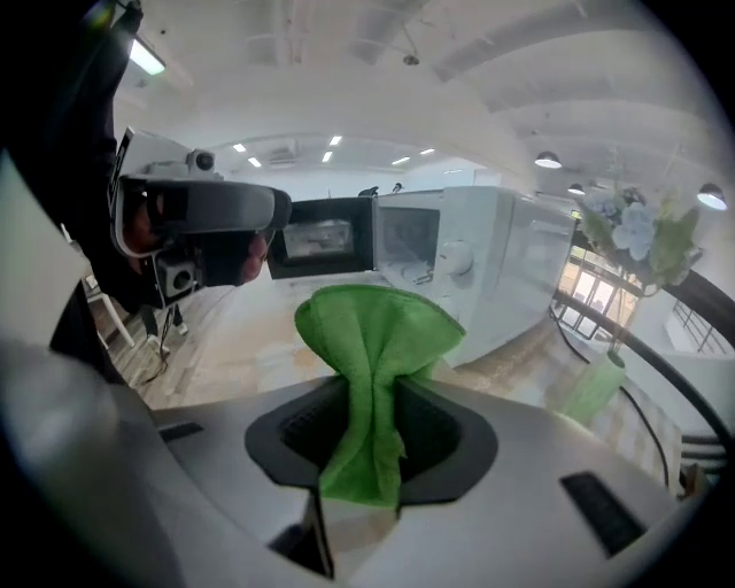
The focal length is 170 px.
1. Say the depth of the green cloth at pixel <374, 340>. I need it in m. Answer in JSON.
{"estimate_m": 0.10}
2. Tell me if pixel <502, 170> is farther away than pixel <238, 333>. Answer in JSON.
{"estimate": true}
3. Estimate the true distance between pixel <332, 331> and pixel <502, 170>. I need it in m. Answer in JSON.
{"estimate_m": 5.09}
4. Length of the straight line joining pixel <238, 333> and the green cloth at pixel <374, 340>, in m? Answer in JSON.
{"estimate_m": 0.36}
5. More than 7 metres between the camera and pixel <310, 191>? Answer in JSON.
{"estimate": false}
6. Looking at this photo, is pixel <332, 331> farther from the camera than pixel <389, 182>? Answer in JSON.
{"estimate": false}
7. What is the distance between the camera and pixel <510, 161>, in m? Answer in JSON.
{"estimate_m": 2.81}
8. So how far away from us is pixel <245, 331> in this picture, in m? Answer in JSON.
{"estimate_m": 0.33}
